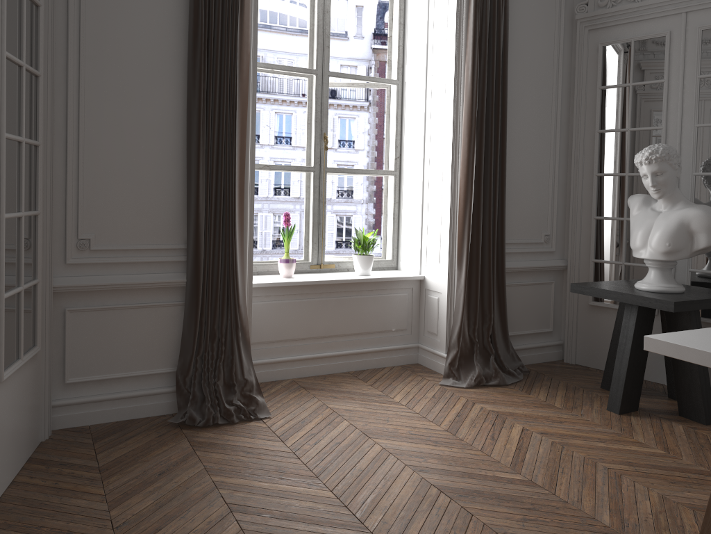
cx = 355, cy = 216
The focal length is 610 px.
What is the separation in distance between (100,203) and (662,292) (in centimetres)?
334

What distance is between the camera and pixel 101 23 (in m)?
3.33

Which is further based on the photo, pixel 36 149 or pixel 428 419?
pixel 428 419

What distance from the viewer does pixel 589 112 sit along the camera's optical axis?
4793mm

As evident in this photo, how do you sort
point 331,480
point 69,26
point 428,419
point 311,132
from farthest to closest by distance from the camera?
1. point 311,132
2. point 428,419
3. point 69,26
4. point 331,480

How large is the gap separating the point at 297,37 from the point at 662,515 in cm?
642

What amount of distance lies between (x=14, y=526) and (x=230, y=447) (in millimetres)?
1023

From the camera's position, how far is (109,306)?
3.40 m

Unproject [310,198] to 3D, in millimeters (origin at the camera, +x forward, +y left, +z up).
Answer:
(4817, 357, 146)

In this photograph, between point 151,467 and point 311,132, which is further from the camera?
point 311,132

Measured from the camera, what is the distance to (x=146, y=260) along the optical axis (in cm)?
348

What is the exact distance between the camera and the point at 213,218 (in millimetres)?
3591

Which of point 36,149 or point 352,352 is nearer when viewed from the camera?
point 36,149

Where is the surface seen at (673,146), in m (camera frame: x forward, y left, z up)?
(4.35, -2.25, 0.50)

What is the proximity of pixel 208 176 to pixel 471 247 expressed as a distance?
6.39 feet

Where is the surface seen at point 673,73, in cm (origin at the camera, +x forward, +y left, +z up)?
(434, -225, 102)

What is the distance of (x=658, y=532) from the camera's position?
2.43 metres

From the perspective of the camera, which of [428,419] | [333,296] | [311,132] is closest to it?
[428,419]

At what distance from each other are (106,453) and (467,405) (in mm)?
2096

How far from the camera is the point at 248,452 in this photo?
307 cm

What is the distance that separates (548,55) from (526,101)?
0.44 m

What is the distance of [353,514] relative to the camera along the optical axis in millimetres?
2503

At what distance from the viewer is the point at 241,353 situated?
360 cm
